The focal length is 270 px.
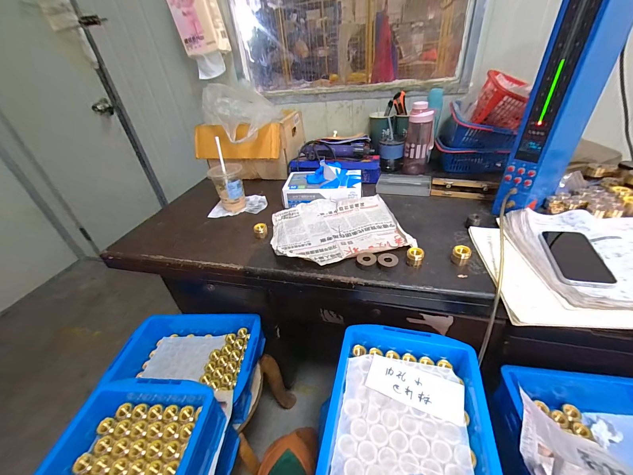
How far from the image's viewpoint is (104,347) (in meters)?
0.700

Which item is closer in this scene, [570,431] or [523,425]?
[523,425]

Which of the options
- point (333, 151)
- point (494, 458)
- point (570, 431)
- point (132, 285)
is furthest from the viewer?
point (333, 151)

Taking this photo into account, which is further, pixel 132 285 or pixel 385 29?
pixel 385 29

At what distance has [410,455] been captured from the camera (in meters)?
0.415

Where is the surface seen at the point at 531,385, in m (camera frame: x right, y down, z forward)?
(0.467, 0.321, 0.582)

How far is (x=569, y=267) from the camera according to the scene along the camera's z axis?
0.792m

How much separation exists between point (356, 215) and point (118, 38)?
108.7 cm

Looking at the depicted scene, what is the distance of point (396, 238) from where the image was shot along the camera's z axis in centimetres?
62.1

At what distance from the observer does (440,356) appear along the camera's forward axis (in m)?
0.530

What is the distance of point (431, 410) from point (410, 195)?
0.523 meters

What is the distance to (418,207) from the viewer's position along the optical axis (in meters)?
0.718

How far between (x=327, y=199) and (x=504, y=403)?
0.588 metres

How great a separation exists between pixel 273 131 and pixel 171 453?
812 millimetres

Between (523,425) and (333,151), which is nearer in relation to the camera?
(523,425)

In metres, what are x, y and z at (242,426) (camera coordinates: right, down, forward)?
(-0.172, 0.437, 0.621)

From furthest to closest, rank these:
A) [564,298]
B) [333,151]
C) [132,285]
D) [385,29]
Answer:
1. [385,29]
2. [333,151]
3. [132,285]
4. [564,298]

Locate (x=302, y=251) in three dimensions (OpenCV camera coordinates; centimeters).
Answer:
(-3.3, 3.3, 60.5)

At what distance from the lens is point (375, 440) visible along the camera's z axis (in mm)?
434

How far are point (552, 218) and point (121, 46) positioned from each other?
145.6 cm

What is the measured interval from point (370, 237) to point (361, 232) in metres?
0.029

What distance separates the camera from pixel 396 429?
1.461ft

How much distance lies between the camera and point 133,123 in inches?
45.88
